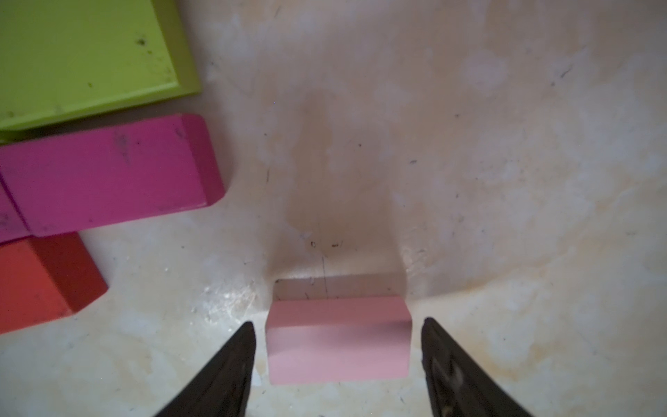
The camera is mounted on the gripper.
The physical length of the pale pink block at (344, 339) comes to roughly 5.8 centimetres.
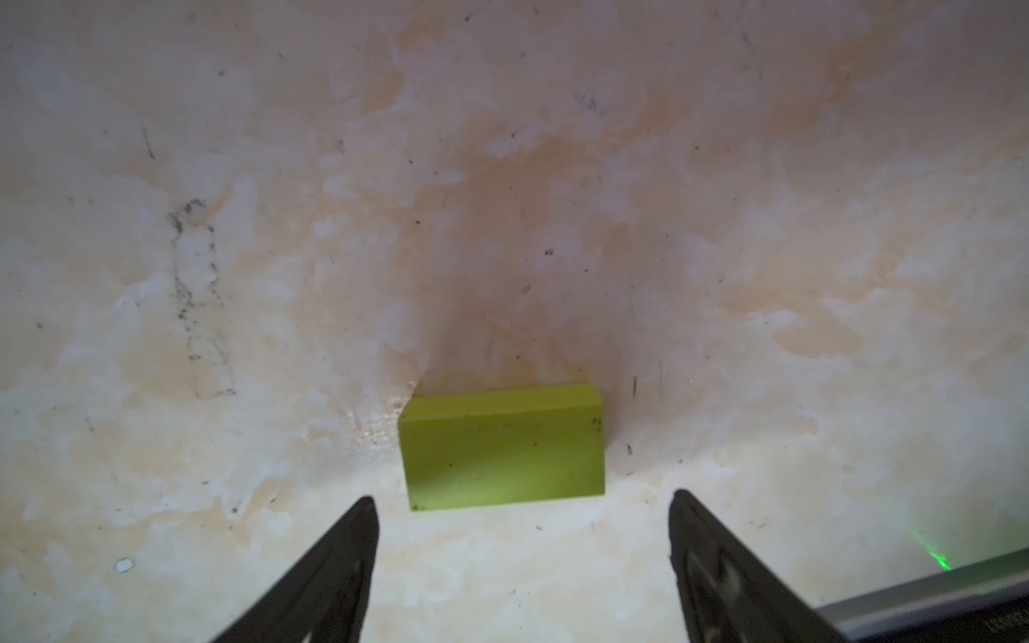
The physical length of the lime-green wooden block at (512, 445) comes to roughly 5.9 centimetres.
